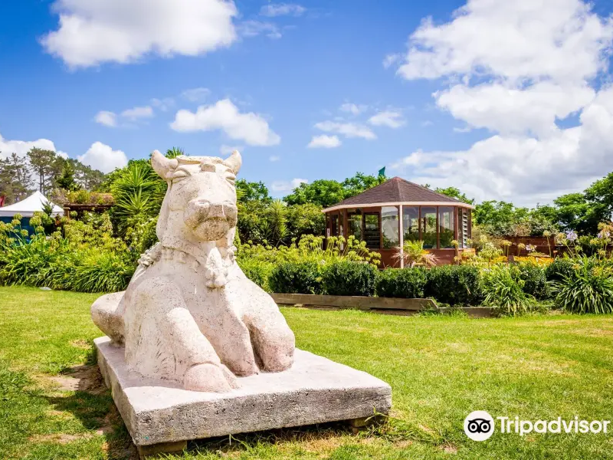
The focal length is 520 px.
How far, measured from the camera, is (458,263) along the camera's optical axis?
1249 cm

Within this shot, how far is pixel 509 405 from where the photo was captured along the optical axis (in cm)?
435

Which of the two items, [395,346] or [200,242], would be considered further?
[395,346]

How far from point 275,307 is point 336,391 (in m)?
0.90

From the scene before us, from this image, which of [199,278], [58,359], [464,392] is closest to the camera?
[199,278]

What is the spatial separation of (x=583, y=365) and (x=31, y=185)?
56243 millimetres

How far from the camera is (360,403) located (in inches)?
145

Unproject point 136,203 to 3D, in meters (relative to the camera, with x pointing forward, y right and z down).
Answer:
(17.65, -5.78, -0.90)

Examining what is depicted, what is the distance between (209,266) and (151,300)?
0.49 meters

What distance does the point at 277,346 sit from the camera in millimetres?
4026

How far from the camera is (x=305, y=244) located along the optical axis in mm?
14482

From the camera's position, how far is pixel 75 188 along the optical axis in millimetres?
36348

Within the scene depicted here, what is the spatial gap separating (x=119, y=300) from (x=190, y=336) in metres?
1.70

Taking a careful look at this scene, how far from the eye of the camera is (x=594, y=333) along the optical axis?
7.85 meters

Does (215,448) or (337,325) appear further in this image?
(337,325)

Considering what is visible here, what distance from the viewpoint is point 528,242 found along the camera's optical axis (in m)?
24.7

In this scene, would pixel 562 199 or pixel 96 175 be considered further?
pixel 96 175

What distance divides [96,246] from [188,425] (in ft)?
42.9

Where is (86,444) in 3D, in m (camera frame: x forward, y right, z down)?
(3.46, -1.48, 1.44)

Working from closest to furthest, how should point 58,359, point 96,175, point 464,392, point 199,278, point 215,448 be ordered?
point 215,448 → point 199,278 → point 464,392 → point 58,359 → point 96,175

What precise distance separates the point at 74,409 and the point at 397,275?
7.01 metres

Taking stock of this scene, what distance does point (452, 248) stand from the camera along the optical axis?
1957 centimetres

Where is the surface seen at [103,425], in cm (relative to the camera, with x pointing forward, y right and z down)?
(389, -153, 147)
